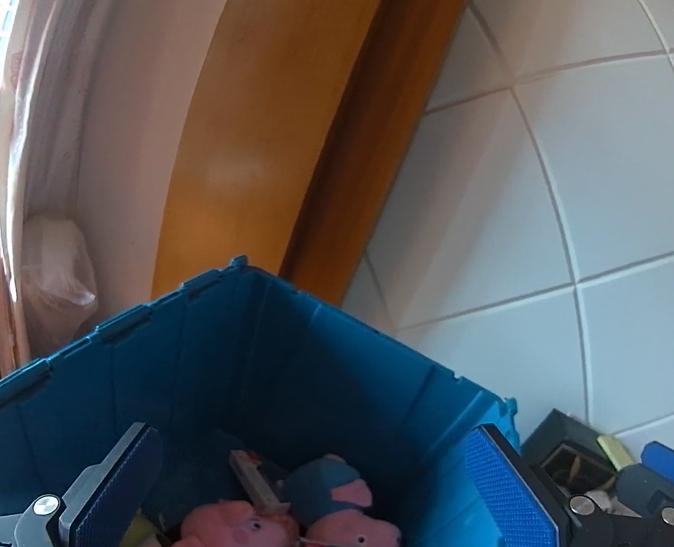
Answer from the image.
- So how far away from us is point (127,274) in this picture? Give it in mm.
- 1071 mm
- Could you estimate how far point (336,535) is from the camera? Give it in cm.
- 35.7 cm
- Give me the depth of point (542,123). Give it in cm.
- 60.8 cm
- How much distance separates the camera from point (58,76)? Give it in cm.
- 75.4 cm
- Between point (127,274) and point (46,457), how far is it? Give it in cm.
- 98.6 cm
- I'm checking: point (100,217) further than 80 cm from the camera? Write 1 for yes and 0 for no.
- 1
